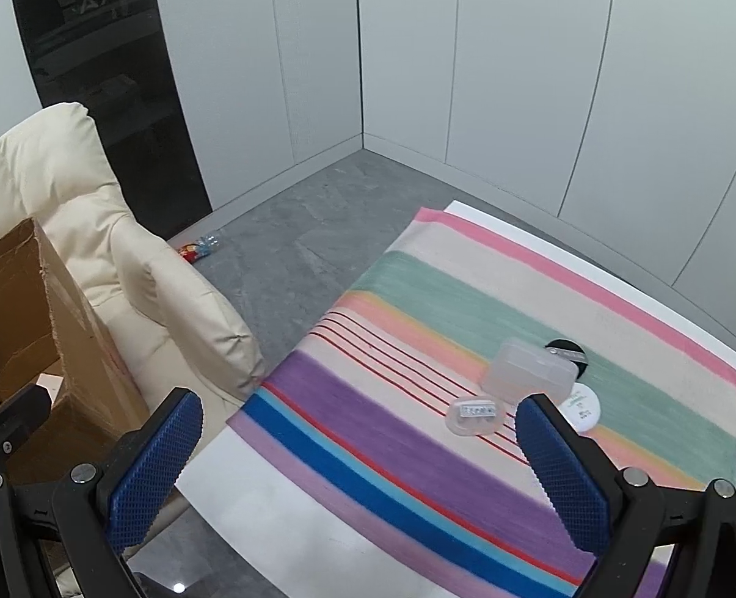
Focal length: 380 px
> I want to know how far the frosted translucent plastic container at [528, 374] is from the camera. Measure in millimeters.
298 millimeters.
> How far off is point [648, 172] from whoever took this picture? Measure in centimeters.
80.4 centimeters.
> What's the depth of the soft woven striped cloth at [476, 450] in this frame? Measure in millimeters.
327 millimeters.
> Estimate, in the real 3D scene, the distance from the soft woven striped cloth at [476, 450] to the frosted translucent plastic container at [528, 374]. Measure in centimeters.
9.1 centimeters.
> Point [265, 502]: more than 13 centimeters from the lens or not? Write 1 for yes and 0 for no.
1
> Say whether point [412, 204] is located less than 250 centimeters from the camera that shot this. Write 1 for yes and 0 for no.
1
